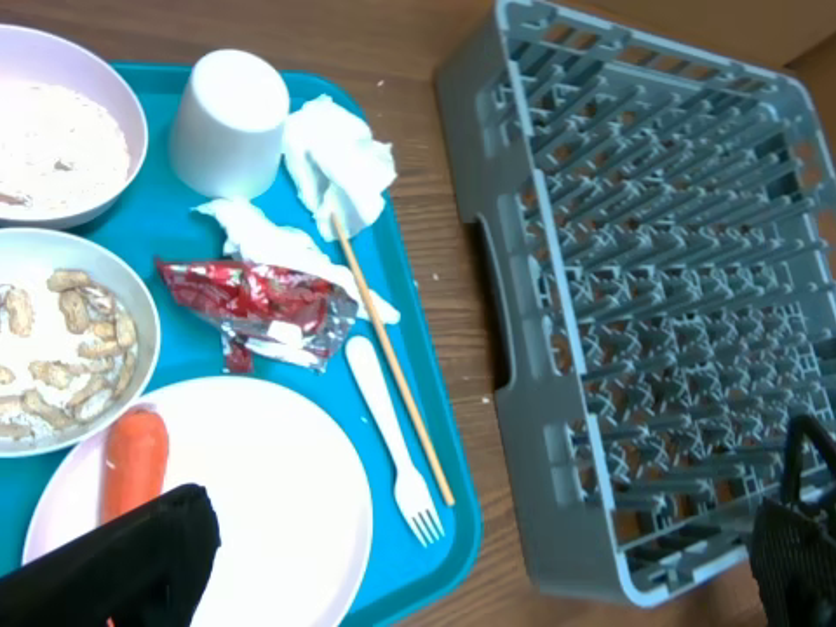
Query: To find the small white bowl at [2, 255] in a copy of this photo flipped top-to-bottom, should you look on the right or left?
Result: Left
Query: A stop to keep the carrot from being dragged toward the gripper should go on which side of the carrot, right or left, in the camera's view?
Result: Right
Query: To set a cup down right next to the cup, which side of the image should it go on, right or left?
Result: Left
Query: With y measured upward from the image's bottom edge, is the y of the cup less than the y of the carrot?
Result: No
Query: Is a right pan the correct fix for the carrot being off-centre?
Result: No
